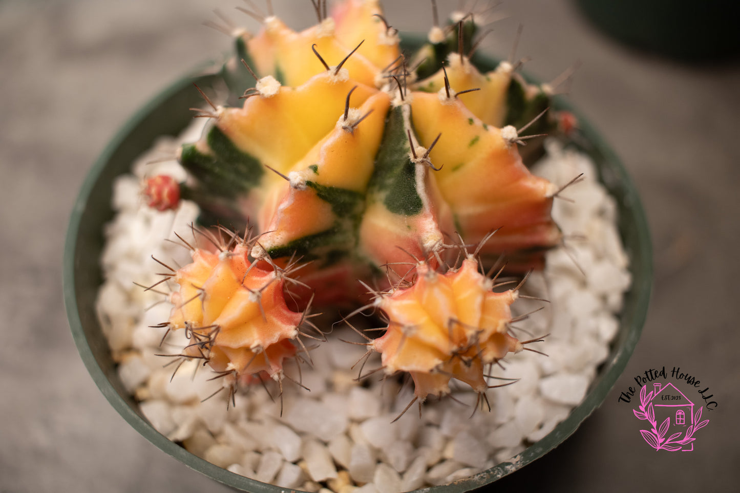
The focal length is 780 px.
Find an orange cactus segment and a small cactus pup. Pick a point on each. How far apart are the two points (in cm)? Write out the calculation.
Orange cactus segment: at (484, 178), depth ≈ 12.5 cm
Small cactus pup: at (445, 329), depth ≈ 10.9 cm
Gap in the image plane ≈ 2.4 cm
Depth gap = 12.5 - 10.9 = 1.6 cm
Distance = √(gap in the image plane² + depth gap²) = √(2.4² + 1.6²) = 2.9 cm
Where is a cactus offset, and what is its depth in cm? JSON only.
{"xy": [234, 315], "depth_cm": 11.5}
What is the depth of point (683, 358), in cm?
18.7
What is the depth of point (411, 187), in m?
0.119
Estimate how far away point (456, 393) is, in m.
0.148
